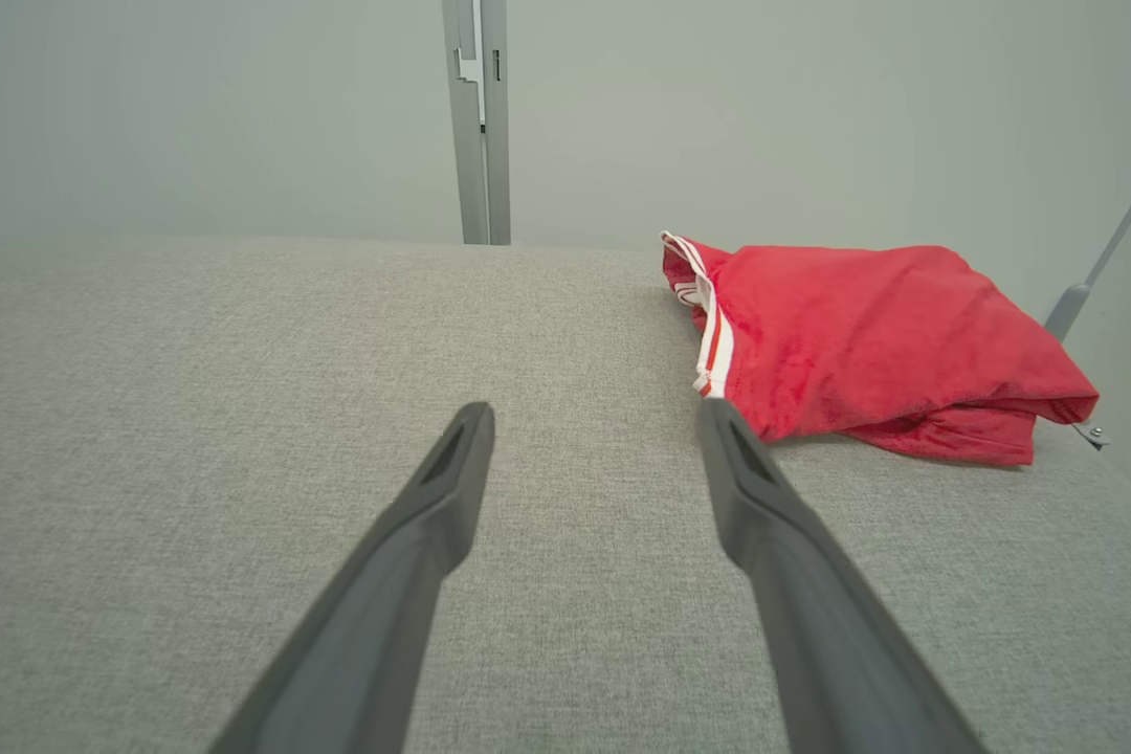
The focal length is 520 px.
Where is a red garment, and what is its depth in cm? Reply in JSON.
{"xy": [872, 347], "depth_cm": 27.0}
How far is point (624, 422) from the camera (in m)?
0.271
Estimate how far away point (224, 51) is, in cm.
64.8
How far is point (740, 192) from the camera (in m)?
0.768
